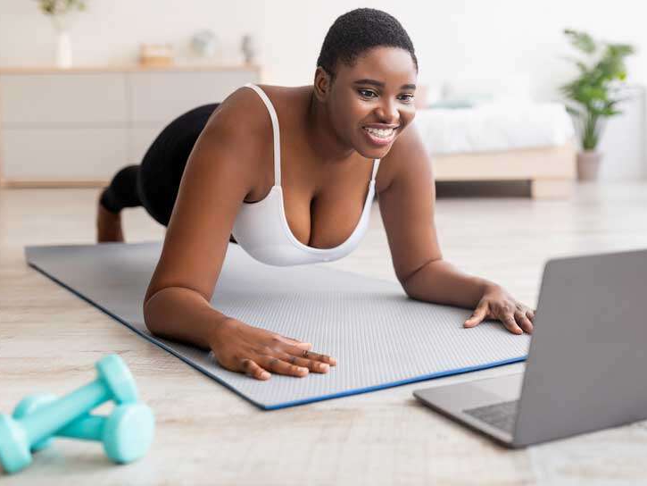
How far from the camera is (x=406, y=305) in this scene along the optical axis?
69.7 inches

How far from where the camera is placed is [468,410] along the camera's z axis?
1.09 meters

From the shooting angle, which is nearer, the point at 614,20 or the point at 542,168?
the point at 542,168

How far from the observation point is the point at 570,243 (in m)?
2.89

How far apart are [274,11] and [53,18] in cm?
175

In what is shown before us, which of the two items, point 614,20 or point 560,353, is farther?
point 614,20

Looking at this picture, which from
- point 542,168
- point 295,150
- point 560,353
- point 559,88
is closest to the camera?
point 560,353

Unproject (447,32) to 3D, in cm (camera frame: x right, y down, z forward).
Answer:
(101, -171, 661)

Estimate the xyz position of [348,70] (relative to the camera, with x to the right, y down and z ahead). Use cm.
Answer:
(4, -29, 139)

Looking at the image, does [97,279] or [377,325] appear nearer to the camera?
[377,325]

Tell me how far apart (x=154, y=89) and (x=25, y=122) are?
3.36 ft

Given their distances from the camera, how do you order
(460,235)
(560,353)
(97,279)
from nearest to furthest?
(560,353) → (97,279) → (460,235)

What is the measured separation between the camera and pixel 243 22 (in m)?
6.69

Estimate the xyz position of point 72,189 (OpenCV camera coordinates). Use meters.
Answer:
(-1.87, -0.40, 6.09)

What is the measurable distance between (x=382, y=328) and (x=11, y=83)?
546cm

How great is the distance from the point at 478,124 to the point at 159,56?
2808 millimetres

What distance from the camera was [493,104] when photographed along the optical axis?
17.5 ft

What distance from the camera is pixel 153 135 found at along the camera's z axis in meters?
6.33

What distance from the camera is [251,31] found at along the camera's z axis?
6690mm

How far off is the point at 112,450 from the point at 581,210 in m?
3.60

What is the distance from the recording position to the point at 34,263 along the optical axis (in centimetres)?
254

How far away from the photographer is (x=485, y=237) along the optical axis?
3.13 meters

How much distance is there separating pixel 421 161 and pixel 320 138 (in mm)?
264
